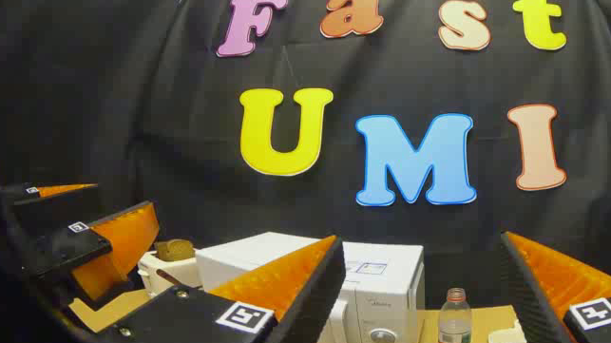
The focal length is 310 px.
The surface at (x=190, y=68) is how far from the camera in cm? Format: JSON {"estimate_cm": 121.8}
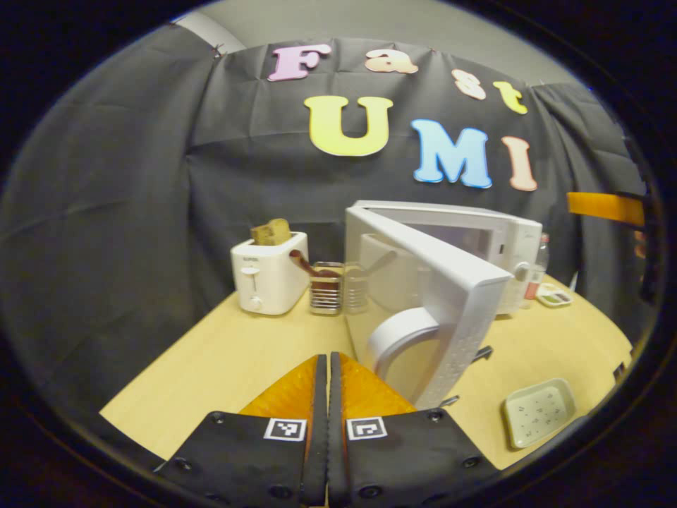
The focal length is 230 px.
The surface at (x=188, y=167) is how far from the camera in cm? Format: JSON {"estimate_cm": 68.0}
